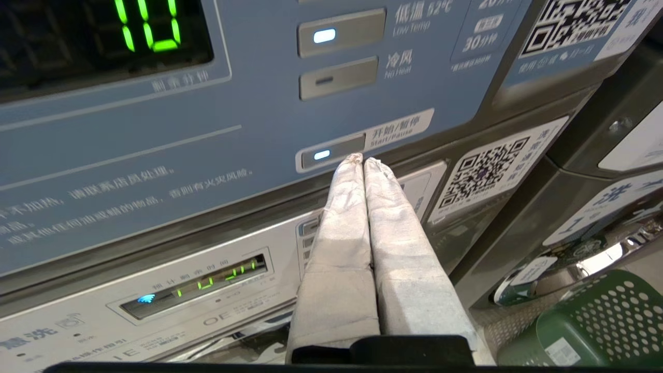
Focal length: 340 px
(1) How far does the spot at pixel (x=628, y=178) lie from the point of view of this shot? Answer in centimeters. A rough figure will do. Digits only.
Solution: 35
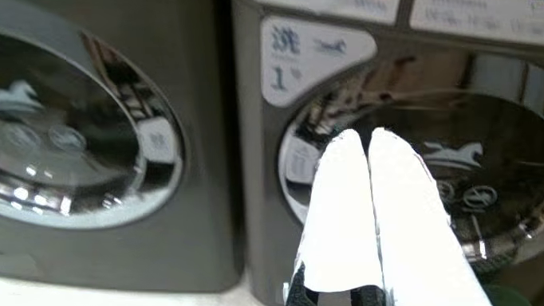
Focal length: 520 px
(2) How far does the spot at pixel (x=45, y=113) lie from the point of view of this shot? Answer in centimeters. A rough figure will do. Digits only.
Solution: 86
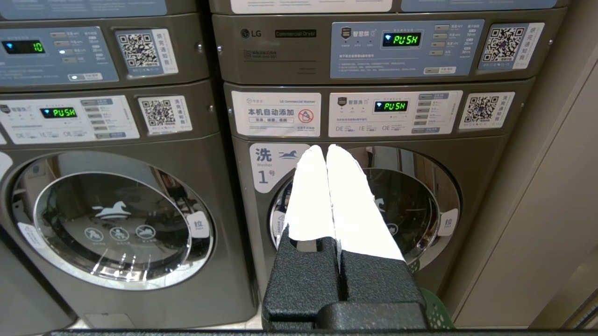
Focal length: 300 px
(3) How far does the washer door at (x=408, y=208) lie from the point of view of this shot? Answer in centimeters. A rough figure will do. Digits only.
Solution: 81
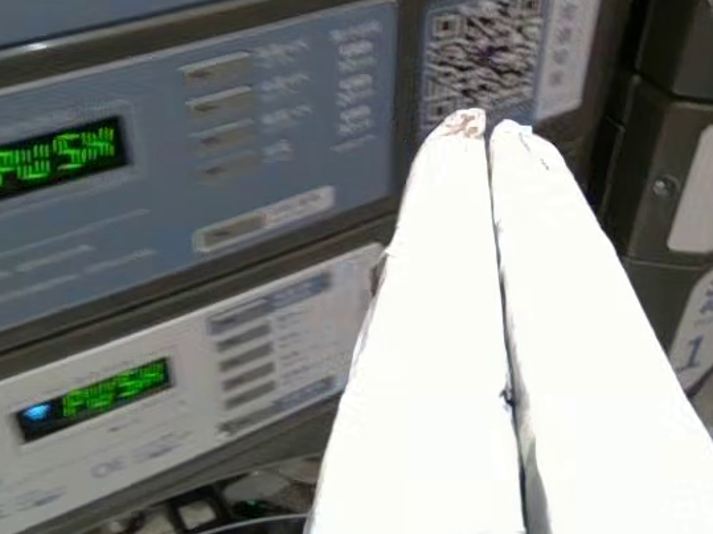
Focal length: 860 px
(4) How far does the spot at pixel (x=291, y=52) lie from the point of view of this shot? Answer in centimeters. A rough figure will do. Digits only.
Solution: 32
